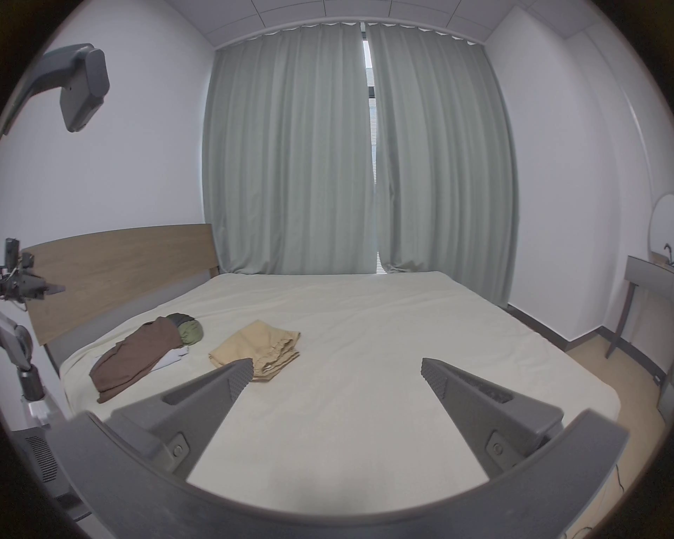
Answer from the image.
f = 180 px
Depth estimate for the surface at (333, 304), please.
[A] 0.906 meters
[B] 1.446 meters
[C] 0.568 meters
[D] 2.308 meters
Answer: A
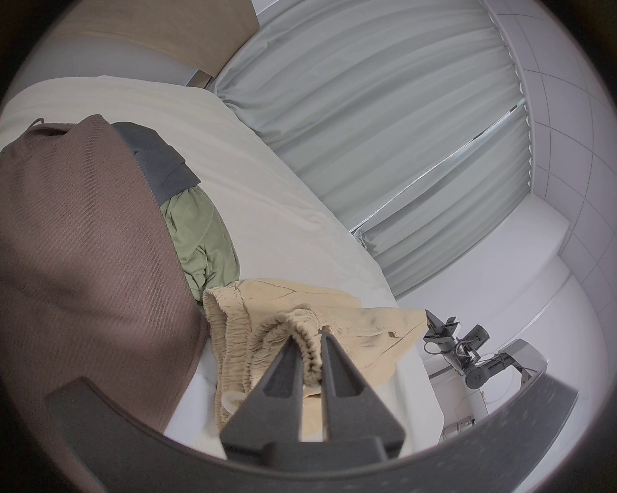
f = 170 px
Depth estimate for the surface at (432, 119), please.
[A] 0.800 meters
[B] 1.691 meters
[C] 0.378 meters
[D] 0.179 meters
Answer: A
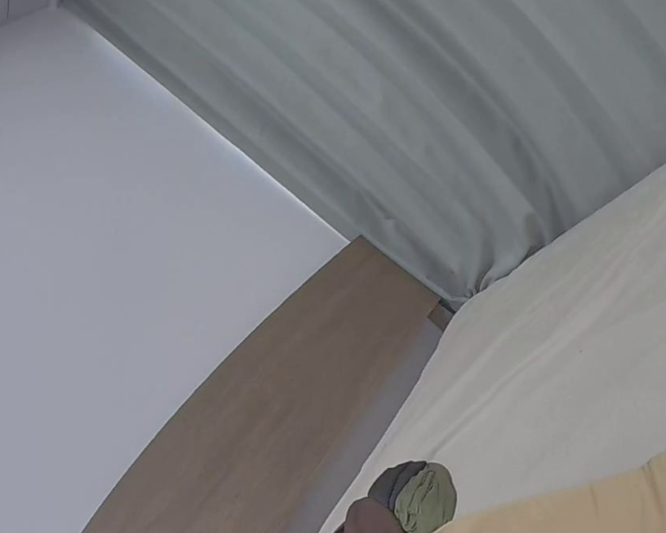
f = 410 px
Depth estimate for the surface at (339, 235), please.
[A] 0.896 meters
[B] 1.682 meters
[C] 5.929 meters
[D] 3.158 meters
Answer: B
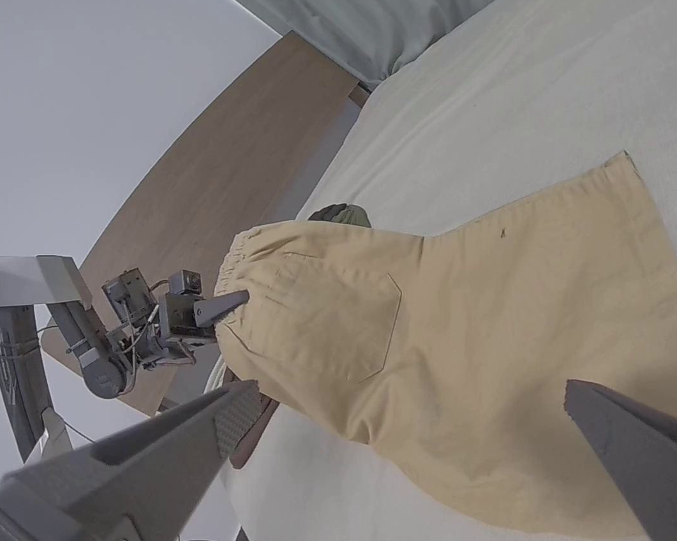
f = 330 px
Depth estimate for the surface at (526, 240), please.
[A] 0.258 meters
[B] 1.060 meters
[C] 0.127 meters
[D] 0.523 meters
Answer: A
